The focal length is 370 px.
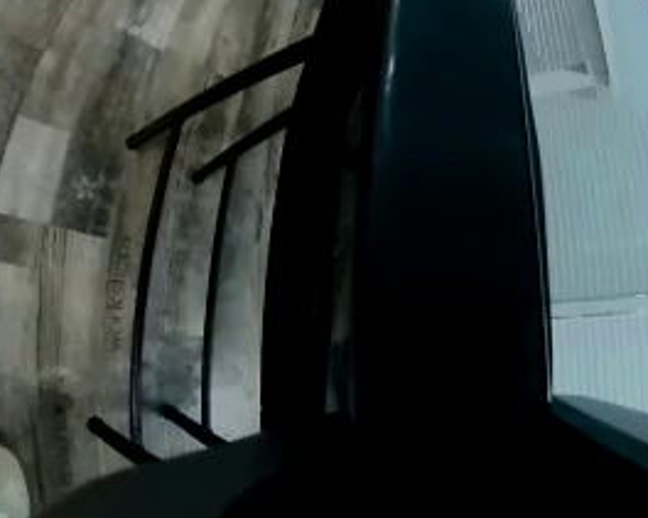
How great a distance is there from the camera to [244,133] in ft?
2.666

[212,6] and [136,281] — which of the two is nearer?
[136,281]

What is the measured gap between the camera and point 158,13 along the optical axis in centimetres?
67.4

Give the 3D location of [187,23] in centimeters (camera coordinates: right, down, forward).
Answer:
(-31.4, -46.8, 72.1)

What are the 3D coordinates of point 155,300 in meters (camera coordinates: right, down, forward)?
(-0.291, 0.073, 0.671)

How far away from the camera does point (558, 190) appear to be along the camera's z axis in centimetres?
83.9

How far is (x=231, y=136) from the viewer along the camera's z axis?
2.608 feet

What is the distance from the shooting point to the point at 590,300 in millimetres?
747

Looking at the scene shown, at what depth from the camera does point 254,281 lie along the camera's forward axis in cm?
80.8

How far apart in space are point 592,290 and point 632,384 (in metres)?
0.254

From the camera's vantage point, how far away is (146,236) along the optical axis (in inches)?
26.28

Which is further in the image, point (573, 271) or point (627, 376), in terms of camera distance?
point (573, 271)

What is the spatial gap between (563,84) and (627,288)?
22.53 inches

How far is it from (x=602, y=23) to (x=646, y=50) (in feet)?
1.311

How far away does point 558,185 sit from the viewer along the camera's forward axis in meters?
0.840

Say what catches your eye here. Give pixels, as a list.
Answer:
- folding chair (418, 192)

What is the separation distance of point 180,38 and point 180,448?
0.757 m
